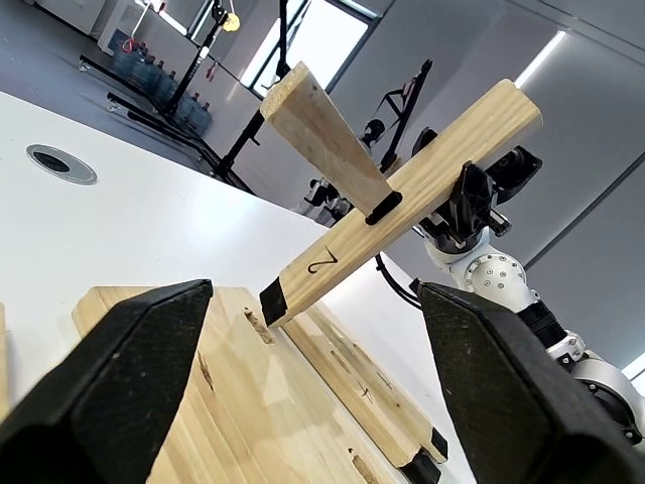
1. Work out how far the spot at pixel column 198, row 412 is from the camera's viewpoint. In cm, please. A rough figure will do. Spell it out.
Sixteen centimetres.
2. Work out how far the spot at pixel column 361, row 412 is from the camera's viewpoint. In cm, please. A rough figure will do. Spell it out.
Twenty-eight centimetres.
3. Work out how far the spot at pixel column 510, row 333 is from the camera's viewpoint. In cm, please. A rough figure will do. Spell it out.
Six centimetres.
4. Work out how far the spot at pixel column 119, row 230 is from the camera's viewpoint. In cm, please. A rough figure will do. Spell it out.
Twenty-eight centimetres.
